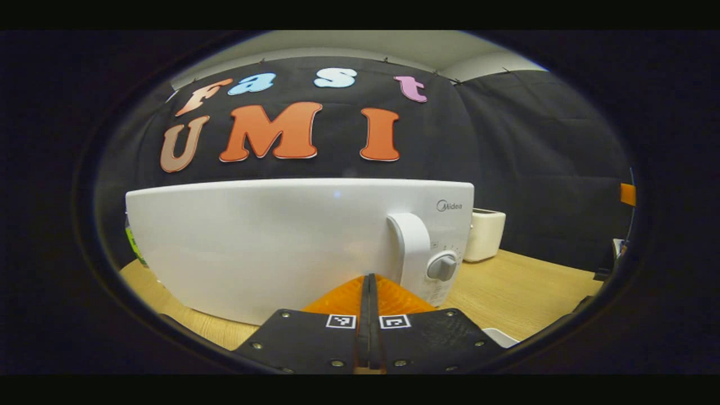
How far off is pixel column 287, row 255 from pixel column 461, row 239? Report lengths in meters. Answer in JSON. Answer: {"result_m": 0.162}
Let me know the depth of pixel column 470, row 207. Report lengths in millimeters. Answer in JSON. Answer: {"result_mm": 155}
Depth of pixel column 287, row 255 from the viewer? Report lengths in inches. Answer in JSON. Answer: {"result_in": 4.8}
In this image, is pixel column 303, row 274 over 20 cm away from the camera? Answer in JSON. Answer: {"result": false}
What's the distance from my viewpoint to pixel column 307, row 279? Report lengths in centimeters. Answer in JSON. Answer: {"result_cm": 13.2}
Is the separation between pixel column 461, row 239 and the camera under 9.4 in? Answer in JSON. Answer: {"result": true}
